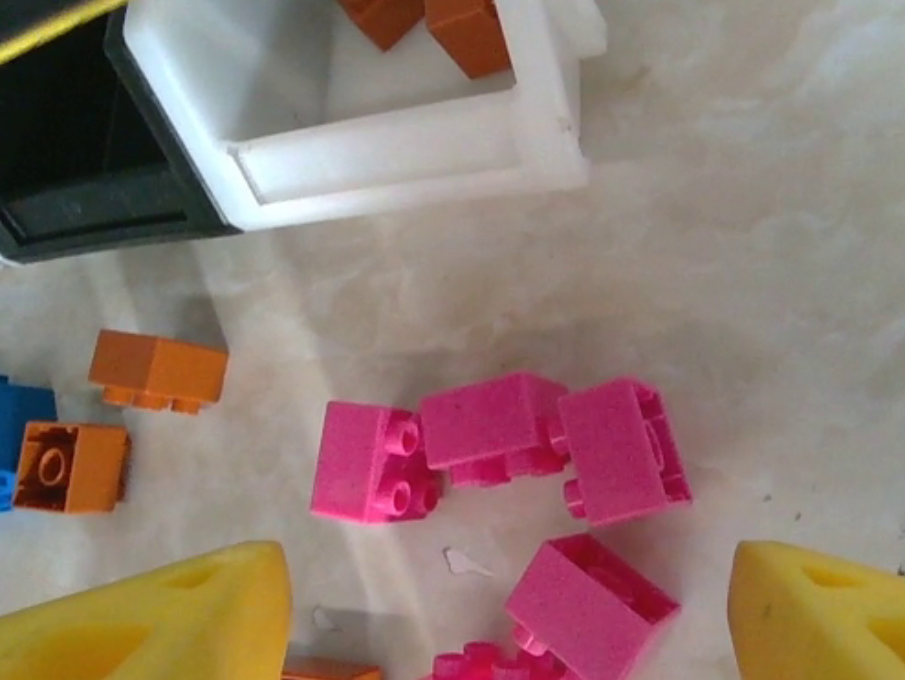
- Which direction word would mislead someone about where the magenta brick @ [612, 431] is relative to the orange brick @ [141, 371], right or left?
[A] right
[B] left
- B
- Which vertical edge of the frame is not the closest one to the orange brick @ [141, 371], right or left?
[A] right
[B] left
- A
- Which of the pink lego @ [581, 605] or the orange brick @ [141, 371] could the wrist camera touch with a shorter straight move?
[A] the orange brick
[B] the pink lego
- B
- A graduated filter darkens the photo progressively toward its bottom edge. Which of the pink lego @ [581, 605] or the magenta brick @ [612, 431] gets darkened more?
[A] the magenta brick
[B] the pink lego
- B
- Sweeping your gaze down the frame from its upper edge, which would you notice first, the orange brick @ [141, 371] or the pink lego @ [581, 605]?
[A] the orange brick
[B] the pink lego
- A
